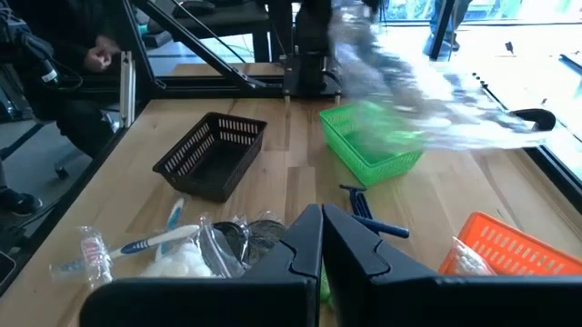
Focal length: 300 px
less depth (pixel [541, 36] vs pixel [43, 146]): Pixel [43, 146]
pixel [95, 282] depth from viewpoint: 0.31 m
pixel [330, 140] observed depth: 0.50 m
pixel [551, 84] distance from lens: 2.44 m
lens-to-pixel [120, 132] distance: 0.55 m
